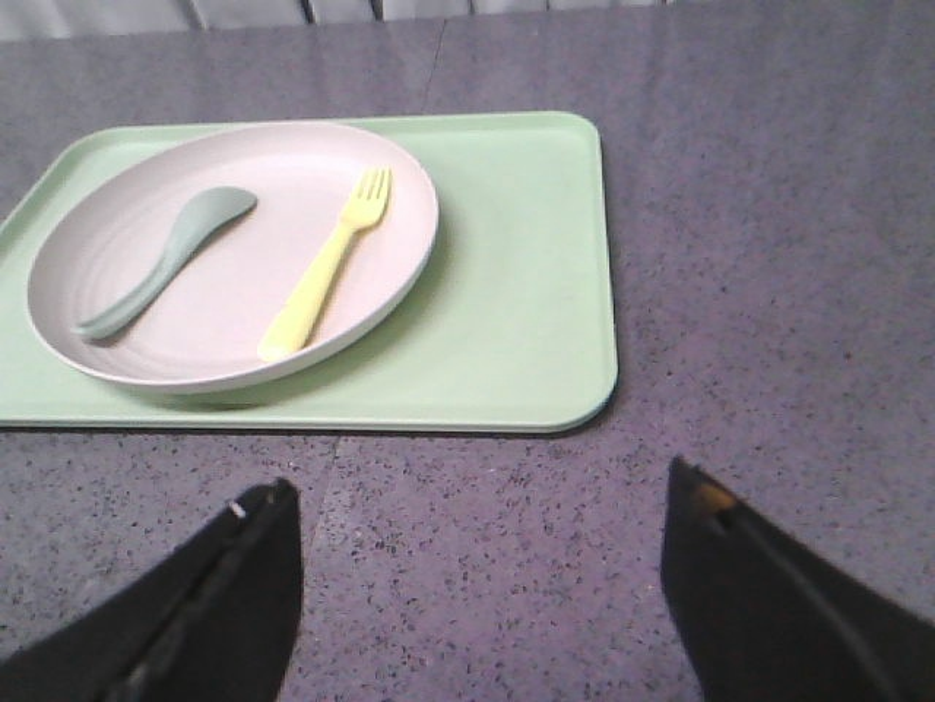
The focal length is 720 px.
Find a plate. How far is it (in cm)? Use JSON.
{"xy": [196, 337], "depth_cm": 38.5}
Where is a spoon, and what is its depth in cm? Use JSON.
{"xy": [212, 208], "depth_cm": 44.1}
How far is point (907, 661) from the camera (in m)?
0.064
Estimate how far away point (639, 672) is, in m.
0.253
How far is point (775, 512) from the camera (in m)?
0.288
